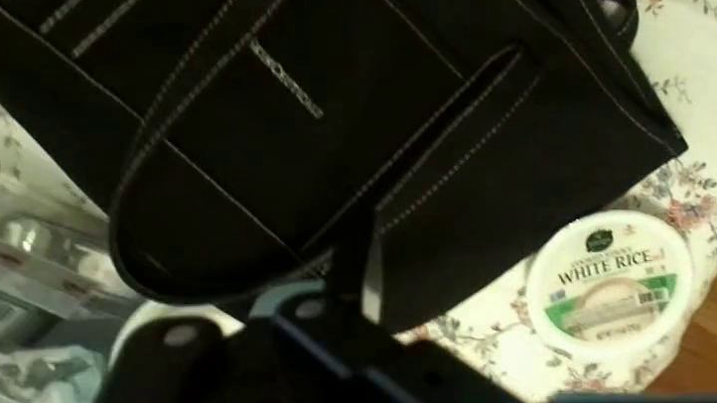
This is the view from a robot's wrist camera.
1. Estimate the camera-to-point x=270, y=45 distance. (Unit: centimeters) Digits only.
50.2
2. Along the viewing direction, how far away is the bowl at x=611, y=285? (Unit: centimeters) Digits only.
58.3
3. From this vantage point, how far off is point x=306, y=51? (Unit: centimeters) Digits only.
50.3
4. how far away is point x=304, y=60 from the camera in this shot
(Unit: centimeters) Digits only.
50.6
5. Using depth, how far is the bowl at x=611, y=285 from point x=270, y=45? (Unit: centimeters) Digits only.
32.9
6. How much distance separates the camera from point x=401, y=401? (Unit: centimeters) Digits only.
8.9
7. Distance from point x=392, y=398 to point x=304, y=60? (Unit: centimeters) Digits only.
43.5
